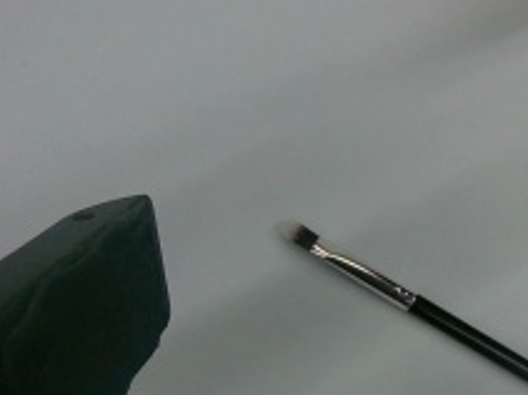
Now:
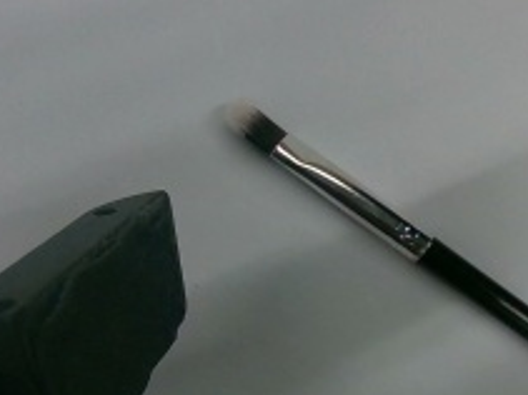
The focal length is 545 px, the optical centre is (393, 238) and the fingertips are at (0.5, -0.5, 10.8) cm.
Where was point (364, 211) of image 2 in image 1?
[371, 280]
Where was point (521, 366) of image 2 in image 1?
[483, 378]
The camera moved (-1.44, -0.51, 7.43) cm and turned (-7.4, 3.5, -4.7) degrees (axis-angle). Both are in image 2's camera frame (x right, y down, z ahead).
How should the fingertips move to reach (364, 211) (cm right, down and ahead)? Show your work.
Same point in image 1: (371, 280)
Lens distortion: small
Corrected for the turn = (371, 280) rotated by (7.4, -3.5, 4.7) degrees = (337, 206)
Disparity in x = 337 - 364 = -27 px
Pixels from centre = 337 - 393 = -56 px
Depth = (focal length · move right - pixels from centre · move ahead) / disparity = (545 · (-1.44) - (-56) · 7.43) / (-27) = (-784.8 - (-416.08)) / (-27) = -368.72 / (-27) = 13.7 cm
Right of the camera = (x - centre x) · depth / focal length = (364 - 393) · 13.7 / 545 = -0.7 cm
Down from the camera = (y - centre y) · depth / focal length = (211 - 238) · 13.7 / 545 = -0.7 cm
From the fingertips = (right, down, depth) - fingertips = (-0.7, -0.7, 13.7) - (0.5, -0.5, 10.8) = (-1.2, -0.2, 2.9) cm
Between the fingers? no
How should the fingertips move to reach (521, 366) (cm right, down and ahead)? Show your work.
Same point in image 1: (483, 378)
Lens distortion: small
Corrected for the turn = (483, 378) rotated by (7.4, -3.5, 4.7) degrees = (439, 310)
Disparity in x = 439 - 521 = -82 px
Pixels from centre = 439 - 393 = 46 px
Depth = (focal length · move right - pixels from centre · move ahead) / disparity = (545 · (-1.44) - 46 · 7.43) / (-82) = (-784.8 - 341.78) / (-82) = -1126.58 / (-82) = 13.7 cm
Right of the camera = (x - centre x) · depth / focal length = (521 - 393) · 13.7 / 545 = 3.2 cm
Down from the camera = (y - centre y) · depth / focal length = (366 - 238) · 13.7 / 545 = 3.2 cm
From the fingertips = (right, down, depth) - fingertips = (3.2, 3.2, 13.7) - (0.5, -0.5, 10.8) = (2.7, 3.7, 2.9) cm
Between the fingers? no
